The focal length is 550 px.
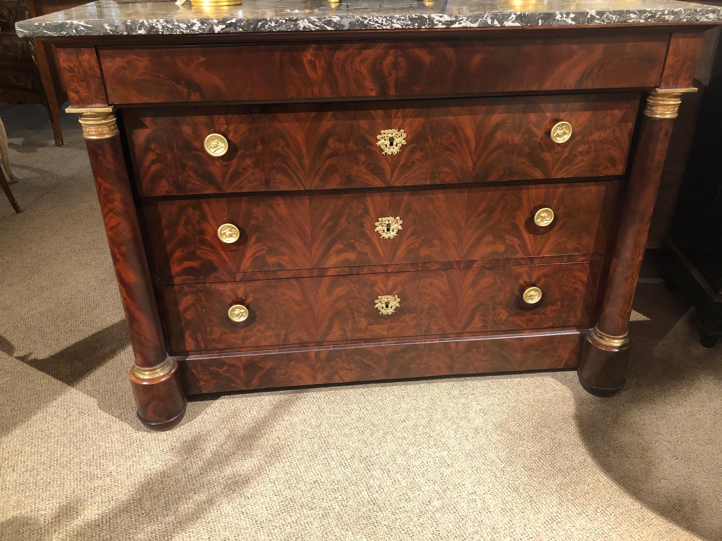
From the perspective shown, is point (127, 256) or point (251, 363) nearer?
point (127, 256)

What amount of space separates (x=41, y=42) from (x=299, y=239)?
2.78m

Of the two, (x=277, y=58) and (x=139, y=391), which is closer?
(x=277, y=58)

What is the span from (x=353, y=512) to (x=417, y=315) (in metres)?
0.48

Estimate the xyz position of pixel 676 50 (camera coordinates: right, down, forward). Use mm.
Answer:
(625, -436, 1079)

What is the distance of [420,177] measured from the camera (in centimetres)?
119

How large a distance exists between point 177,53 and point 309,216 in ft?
1.37

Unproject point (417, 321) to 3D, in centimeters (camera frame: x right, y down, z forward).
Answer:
(14, 13, 137)

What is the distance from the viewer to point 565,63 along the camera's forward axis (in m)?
1.08

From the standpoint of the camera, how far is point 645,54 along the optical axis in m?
1.08

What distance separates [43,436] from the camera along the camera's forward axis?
133 cm

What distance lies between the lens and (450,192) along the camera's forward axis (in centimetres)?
122

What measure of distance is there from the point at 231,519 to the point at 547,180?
999 millimetres

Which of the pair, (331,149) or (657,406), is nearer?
(331,149)

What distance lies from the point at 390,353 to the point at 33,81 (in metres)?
3.09

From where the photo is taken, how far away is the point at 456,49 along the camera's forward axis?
105 cm

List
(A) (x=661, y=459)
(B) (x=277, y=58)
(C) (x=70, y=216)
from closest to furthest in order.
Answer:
1. (B) (x=277, y=58)
2. (A) (x=661, y=459)
3. (C) (x=70, y=216)

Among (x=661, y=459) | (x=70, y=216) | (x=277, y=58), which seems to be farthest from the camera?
(x=70, y=216)

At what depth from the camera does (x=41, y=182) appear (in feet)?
9.55

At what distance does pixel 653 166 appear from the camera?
117cm

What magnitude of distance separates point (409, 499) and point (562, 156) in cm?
81

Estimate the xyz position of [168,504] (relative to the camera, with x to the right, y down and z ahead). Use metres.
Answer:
(-0.41, 0.50, 1.16)

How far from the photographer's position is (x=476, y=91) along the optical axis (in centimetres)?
109
